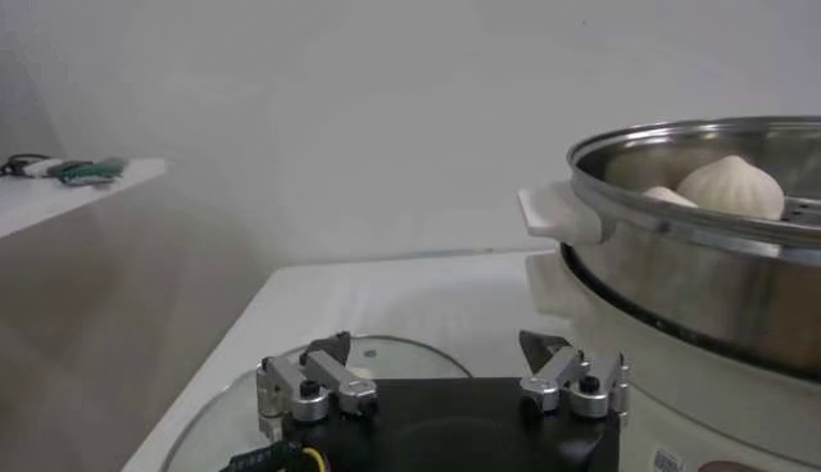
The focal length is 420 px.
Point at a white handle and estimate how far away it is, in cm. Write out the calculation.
Position in the image: (559, 218)
Edge pixels: (522, 212), (597, 212)
Size in pixels = 597 - 522 = 75 px
Real size ≈ 4.9 cm
Distance = focal length · real size / size in pixels = 420 · 4.9 / 75 = 27.4 cm
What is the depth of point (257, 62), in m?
0.592
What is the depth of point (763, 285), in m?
0.190
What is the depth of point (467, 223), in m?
0.676
